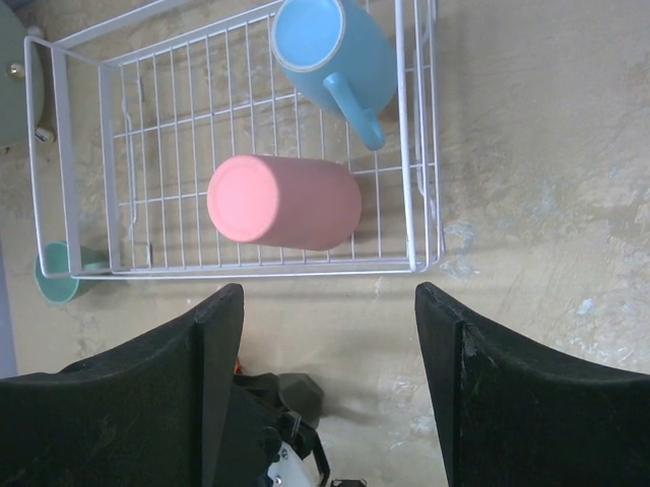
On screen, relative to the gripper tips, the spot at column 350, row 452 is lower.
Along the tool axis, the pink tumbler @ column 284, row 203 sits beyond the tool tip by 5 inches.
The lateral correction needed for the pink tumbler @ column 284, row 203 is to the left.
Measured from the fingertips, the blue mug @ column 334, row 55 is 7 inches away.
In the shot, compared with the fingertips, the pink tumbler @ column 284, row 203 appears higher.
